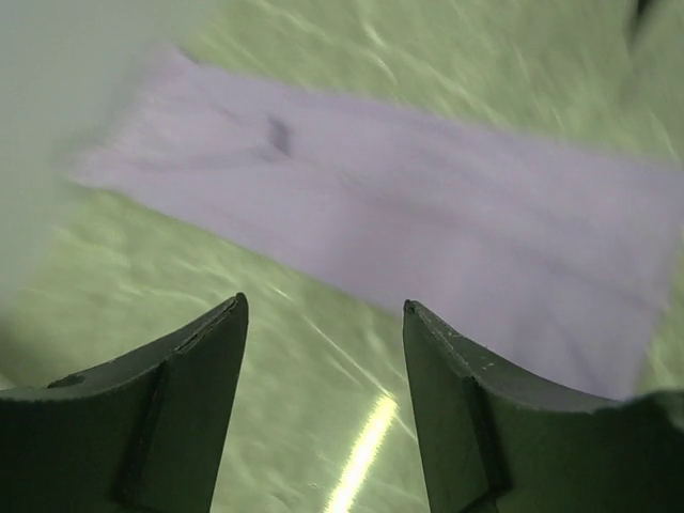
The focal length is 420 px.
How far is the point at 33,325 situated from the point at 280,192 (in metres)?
0.34

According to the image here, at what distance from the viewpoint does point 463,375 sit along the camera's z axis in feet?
0.27

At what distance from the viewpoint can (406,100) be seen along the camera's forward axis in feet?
1.58

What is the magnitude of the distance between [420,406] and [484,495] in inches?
1.98

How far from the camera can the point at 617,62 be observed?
1.418 ft

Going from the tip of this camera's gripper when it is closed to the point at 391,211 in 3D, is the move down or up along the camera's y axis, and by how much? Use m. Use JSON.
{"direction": "up", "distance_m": 0.068}

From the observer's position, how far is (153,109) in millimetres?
580

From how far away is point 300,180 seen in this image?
478mm

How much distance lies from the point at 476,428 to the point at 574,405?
1.6 centimetres

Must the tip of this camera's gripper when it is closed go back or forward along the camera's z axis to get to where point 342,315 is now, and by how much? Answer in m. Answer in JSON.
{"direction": "forward", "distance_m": 0.262}

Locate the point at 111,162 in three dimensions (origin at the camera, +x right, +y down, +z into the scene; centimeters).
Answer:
(-31.1, -13.1, 56.4)

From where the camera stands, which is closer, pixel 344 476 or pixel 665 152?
pixel 344 476

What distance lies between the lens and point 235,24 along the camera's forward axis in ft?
1.97

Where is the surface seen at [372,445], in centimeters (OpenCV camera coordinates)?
(2.8, 16.2, 36.4)

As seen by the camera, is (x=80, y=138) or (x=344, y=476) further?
(x=80, y=138)

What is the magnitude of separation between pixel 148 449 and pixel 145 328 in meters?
0.43

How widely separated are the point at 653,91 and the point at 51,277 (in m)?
0.71

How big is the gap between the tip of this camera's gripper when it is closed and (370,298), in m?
0.26

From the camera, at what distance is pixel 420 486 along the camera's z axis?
343 mm

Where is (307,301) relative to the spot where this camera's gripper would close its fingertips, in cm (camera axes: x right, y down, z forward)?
(-2.8, 2.6, 27.5)

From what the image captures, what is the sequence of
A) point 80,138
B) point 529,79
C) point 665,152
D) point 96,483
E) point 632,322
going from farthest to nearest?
point 80,138 > point 529,79 > point 665,152 > point 632,322 > point 96,483

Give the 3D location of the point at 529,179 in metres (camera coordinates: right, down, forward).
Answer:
(0.187, -0.079, 0.412)

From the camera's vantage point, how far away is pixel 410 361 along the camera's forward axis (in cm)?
13.8

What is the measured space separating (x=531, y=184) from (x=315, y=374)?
0.28 m

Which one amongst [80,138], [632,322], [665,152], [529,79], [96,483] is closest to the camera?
[96,483]

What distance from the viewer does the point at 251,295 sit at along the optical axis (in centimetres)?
44.3

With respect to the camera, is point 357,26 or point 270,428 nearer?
point 270,428
